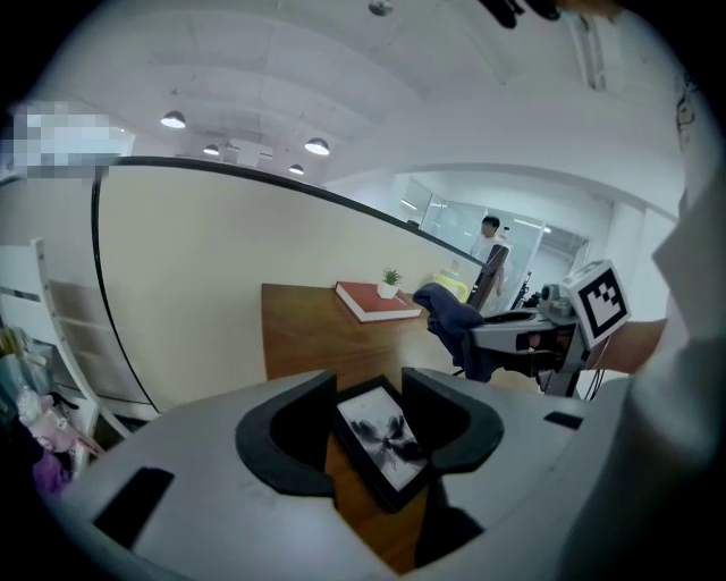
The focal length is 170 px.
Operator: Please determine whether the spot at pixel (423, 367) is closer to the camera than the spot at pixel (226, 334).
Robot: yes
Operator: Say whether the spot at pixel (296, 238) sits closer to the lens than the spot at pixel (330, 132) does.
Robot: yes
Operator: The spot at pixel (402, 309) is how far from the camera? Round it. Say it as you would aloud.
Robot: forty-nine centimetres
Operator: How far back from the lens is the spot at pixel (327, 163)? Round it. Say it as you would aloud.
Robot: four hundred fifty-six centimetres
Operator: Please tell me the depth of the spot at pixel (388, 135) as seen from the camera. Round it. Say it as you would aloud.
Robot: two hundred seventy-two centimetres
